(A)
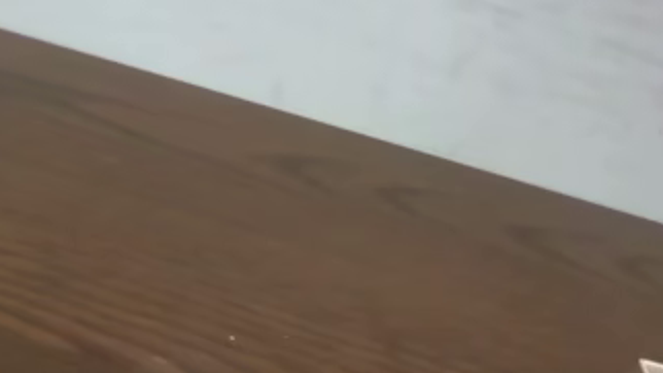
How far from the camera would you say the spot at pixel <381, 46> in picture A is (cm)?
59.2

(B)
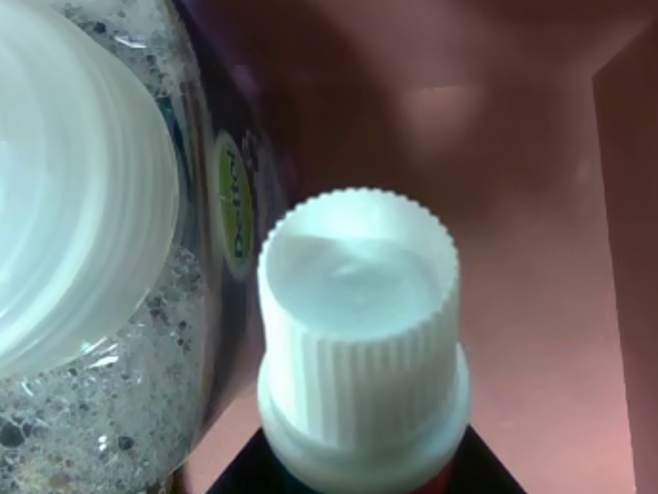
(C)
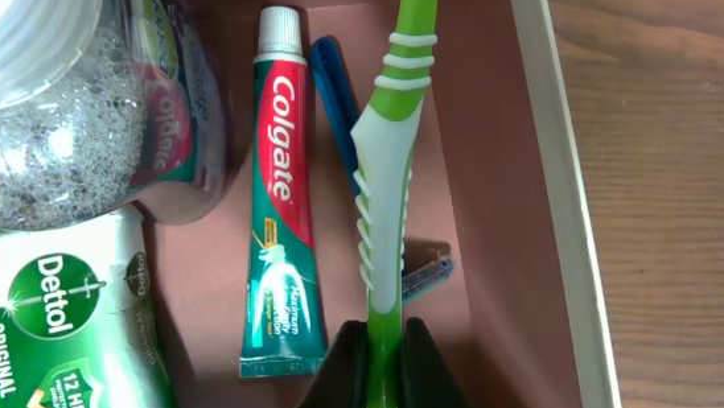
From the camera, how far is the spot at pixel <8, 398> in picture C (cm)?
14.0

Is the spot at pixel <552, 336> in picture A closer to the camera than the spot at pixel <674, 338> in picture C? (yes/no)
no

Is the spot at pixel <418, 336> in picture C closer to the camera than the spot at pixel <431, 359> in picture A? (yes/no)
yes

